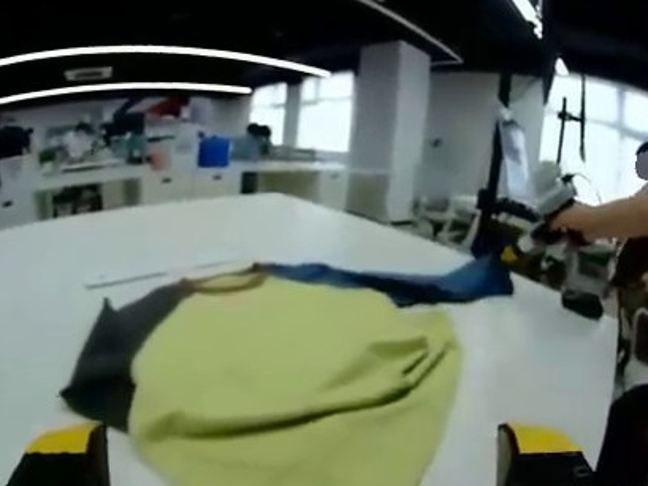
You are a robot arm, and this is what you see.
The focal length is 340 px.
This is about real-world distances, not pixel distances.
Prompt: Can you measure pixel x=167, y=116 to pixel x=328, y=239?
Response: 5.64 metres

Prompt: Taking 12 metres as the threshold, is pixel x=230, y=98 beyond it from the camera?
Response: no

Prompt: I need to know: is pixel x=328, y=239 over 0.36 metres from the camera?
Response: yes

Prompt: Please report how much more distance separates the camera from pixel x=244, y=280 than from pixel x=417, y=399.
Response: 0.20 metres

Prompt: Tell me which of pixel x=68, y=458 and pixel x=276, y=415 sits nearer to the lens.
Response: pixel x=68, y=458

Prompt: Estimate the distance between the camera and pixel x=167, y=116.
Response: 5.13 metres

